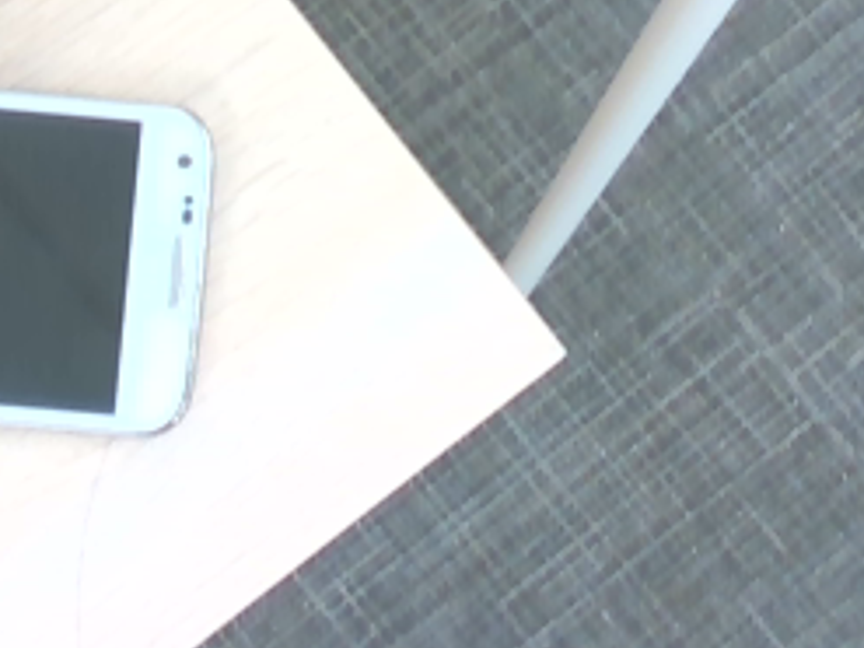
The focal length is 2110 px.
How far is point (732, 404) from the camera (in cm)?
118.9
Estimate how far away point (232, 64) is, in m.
0.44
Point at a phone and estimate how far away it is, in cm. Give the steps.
Location: (47, 288)
Edge pixels: (21, 426), (51, 95)
Size in the image = sqrt((51 - 21)**2 + (426 - 95)**2) = 332 px
True size ~ 6.7 cm
Depth = focal length * true size / size in the image = 2110 * 6.7 / 332 = 42.6 cm
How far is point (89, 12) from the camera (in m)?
0.44
